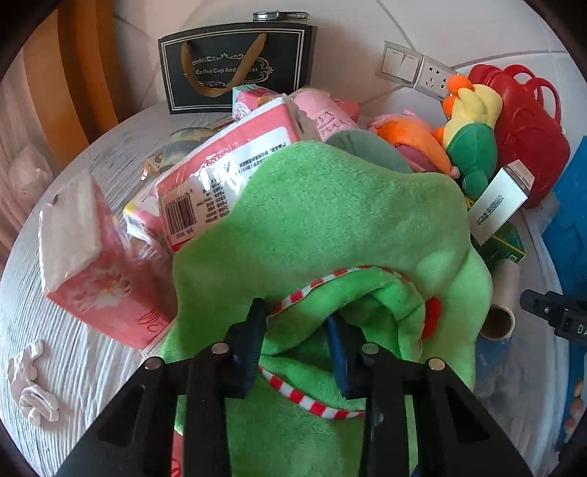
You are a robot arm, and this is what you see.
**Question:** The spot at column 137, row 331 is how far from the camera in centimetres?
**Answer:** 11.4 centimeters

**Question:** Which one is less deep in the scene, the spot at column 342, row 185 or the spot at column 156, row 373?
**Answer:** the spot at column 156, row 373

**Question:** Find the distance between the spot at column 284, row 373 and the camera. Give it in centimetres.
**Answer:** 10.3 centimeters

**Question:** Tell me the distance between the spot at column 156, row 373 and the spot at column 342, row 185. Give it in centimetres.
**Answer:** 10.1 centimeters

**Question:** I need the actual distance from the spot at column 380, row 80 to the spot at column 127, row 351, not the on-screen one. Give it in centimetres.
**Answer:** 55.5 centimeters

